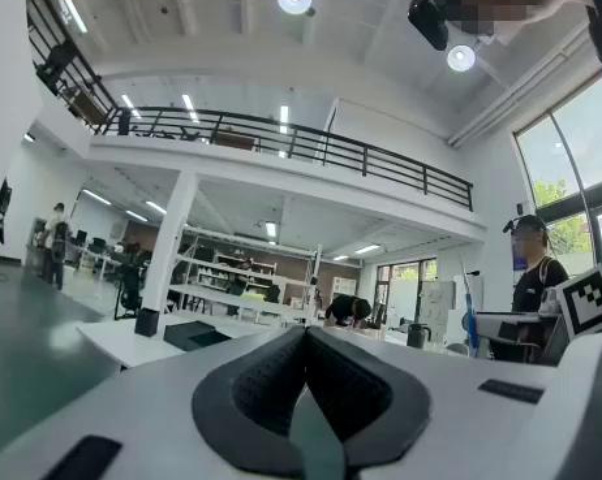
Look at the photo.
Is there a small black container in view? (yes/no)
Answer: yes
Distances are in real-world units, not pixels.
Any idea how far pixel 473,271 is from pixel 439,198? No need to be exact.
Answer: 1.7 meters
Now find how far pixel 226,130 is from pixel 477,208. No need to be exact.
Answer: That's roughly 5.4 meters.
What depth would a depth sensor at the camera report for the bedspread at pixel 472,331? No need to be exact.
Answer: This photo doesn't show any bedspread.
